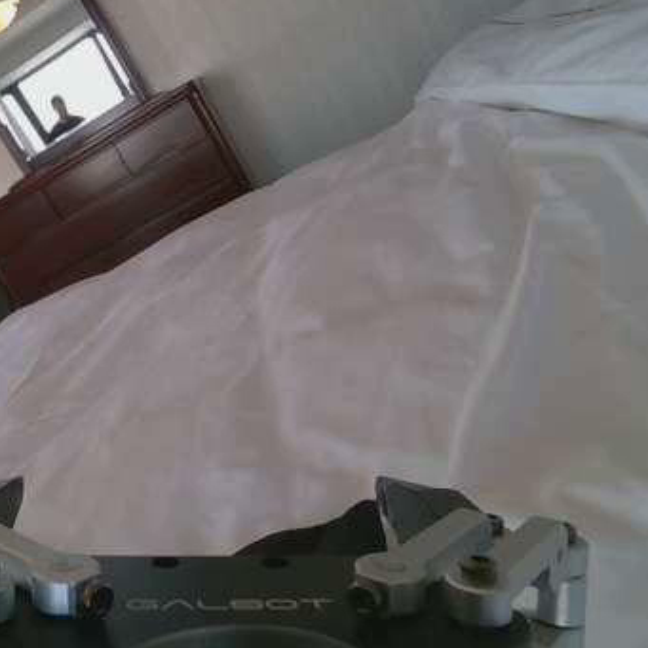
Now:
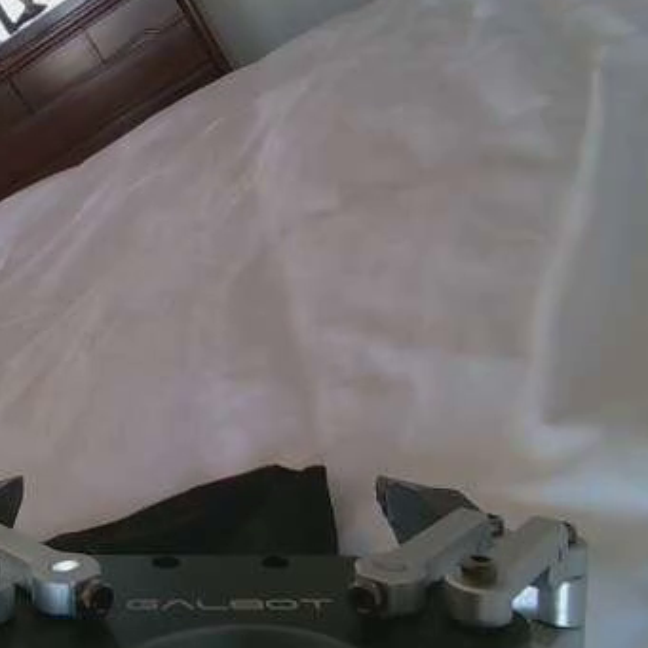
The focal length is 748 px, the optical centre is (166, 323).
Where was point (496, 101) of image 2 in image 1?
[454, 245]
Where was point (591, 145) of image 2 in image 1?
[518, 288]
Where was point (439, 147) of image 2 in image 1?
[406, 281]
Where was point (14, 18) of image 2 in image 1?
[48, 127]
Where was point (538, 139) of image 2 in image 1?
[481, 280]
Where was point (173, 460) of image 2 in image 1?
[177, 535]
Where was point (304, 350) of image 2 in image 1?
[286, 448]
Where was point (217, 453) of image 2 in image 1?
[212, 529]
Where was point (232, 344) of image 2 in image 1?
[229, 442]
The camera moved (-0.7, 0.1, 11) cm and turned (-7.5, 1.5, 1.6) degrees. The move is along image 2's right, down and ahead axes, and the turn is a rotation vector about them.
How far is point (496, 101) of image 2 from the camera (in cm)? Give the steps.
Same point in image 1: (454, 245)
Lens distortion: small
With the camera's turn undone = (454, 245) rotated by (7.5, -1.5, -1.6) degrees = (434, 137)
Parallax in x = 434 − 496 = -62 px
Pixels from centre = 434 − 166 = 268 px
Depth = (focal length × move right − pixels from centre × move ahead) ÷ parallax = (748 × (-0.7) − 268 × 11) ÷ (-62) = (-523.6 − 2948) ÷ (-62) = -3471.6 ÷ (-62) = 56.0 cm
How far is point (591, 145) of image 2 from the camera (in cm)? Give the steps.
Same point in image 1: (518, 288)
Lens distortion: small
With the camera's turn undone = (518, 288) rotated by (7.5, -1.5, -1.6) degrees = (497, 180)
Parallax in x = 497 − 591 = -94 px
Pixels from centre = 497 − 166 = 331 px
Depth = (focal length × move right − pixels from centre × move ahead) ÷ parallax = (748 × (-0.7) − 331 × 11) ÷ (-94) = (-523.6 − 3641) ÷ (-94) = -4164.6 ÷ (-94) = 44.3 cm
